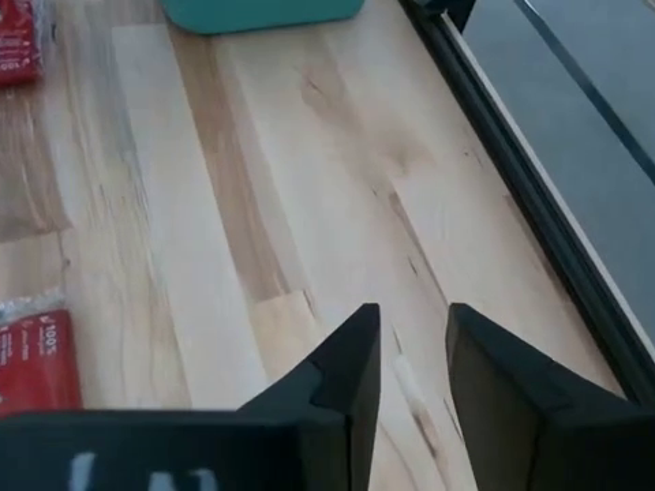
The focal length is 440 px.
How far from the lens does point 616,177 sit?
1480 mm

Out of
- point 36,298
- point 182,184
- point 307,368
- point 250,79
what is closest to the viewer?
point 307,368

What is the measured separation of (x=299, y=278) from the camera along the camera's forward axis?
0.303 meters

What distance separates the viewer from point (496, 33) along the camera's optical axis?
5.760ft

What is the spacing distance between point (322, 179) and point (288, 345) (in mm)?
130

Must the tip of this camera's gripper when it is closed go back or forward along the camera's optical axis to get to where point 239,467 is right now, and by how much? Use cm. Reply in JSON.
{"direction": "back", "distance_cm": 7.2}

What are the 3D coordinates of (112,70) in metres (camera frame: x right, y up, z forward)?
(-0.167, 0.137, 0.364)

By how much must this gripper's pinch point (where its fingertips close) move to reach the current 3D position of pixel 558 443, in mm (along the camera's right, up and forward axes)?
(6, -5, -56)

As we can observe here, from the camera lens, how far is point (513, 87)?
162.2 centimetres

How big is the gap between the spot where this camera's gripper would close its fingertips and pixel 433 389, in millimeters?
190

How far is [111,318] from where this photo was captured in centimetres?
27.9

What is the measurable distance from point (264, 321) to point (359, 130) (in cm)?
17.7

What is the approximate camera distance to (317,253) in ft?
1.026

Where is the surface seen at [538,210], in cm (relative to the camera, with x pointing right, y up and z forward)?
(16.6, 2.7, 33.4)

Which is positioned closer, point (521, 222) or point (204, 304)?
point (204, 304)

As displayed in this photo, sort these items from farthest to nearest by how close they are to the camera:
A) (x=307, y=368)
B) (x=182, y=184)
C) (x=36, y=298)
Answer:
(x=182, y=184) > (x=36, y=298) > (x=307, y=368)

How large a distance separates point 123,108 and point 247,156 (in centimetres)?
10.0

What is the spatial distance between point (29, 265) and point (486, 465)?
300 mm

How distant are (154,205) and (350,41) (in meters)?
0.233

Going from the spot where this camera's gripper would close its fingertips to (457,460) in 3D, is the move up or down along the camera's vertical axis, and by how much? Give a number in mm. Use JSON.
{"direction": "down", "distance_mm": 110}

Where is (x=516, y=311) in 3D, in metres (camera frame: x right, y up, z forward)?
(0.137, -0.048, 0.307)

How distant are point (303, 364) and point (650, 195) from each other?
71.54 inches

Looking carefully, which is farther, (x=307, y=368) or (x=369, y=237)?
(x=369, y=237)

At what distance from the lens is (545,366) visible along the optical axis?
0.069 metres

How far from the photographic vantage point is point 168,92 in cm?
36.1

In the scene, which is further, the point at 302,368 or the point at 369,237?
the point at 369,237

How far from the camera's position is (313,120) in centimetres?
36.5
